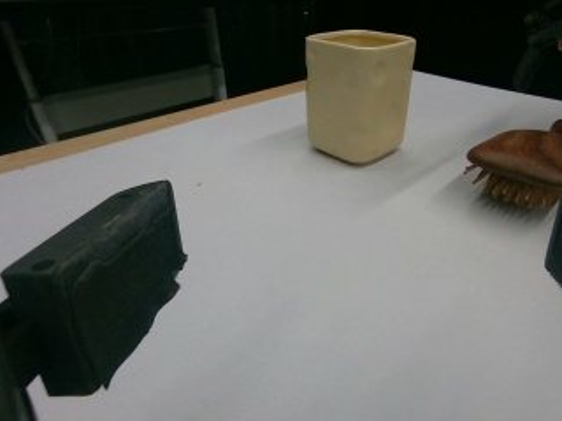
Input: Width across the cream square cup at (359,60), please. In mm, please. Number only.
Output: 98
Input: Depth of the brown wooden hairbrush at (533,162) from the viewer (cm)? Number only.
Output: 29.0
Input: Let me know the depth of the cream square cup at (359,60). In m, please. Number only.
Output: 0.314
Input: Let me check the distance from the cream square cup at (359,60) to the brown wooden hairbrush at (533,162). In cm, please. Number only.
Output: 15.9
